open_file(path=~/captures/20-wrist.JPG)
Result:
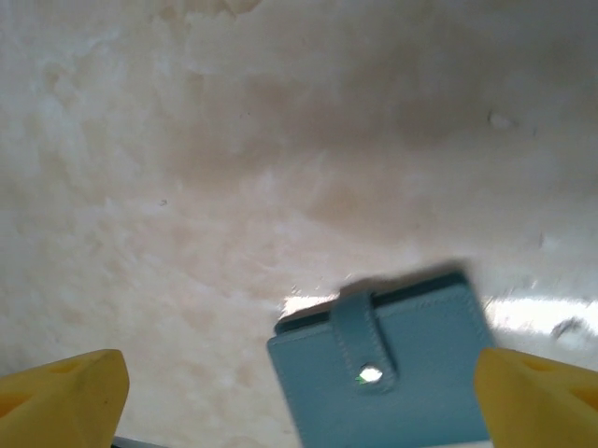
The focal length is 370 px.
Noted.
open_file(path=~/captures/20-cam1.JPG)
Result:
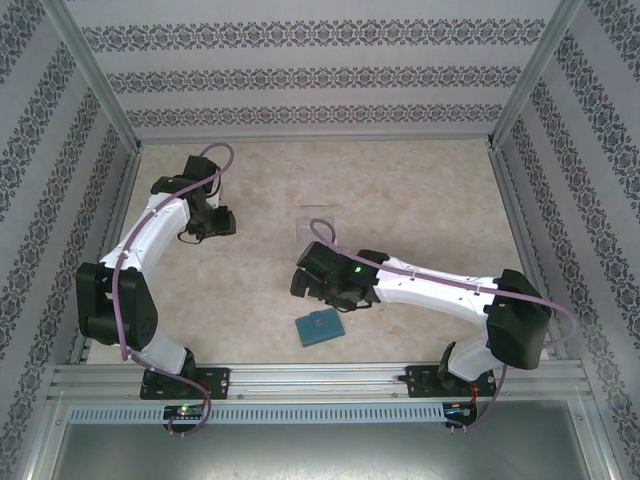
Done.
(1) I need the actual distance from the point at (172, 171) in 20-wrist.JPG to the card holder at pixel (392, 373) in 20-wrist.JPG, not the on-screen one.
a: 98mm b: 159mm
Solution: b
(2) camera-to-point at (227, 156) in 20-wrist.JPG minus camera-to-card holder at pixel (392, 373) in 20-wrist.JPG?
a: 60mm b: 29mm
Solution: b
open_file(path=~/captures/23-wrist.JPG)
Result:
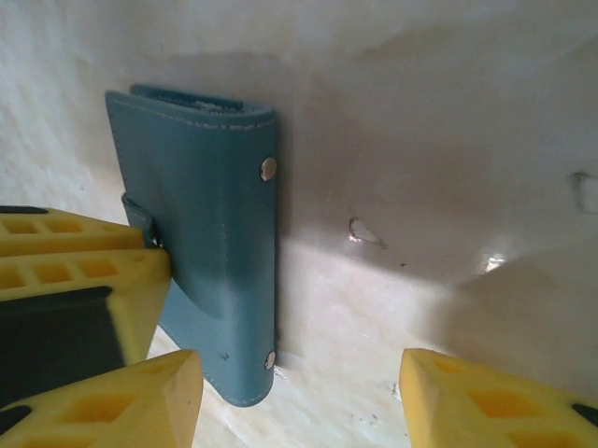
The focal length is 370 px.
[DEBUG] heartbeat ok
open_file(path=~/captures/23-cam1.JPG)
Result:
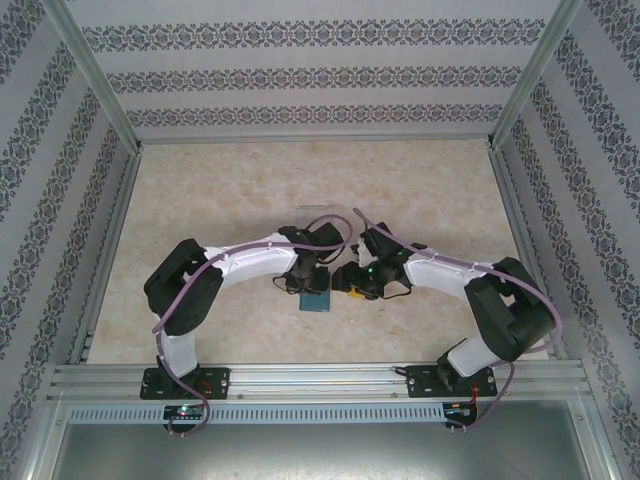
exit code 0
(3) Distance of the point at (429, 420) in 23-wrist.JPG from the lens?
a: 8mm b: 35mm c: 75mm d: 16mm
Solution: c
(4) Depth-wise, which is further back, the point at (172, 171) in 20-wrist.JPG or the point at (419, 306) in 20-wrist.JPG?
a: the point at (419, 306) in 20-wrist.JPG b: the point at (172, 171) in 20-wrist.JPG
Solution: b
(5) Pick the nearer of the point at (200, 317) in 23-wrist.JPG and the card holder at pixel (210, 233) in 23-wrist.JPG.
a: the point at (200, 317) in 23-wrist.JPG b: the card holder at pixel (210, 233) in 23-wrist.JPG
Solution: b
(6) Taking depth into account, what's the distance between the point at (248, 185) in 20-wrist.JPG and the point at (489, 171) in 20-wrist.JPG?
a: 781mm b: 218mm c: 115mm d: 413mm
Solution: c
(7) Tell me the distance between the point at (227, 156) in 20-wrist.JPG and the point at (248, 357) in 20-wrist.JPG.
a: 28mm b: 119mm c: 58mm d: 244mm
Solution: b
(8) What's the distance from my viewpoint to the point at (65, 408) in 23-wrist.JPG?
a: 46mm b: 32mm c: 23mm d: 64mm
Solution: d
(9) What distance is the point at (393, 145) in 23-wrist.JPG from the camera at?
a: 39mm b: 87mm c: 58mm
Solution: b
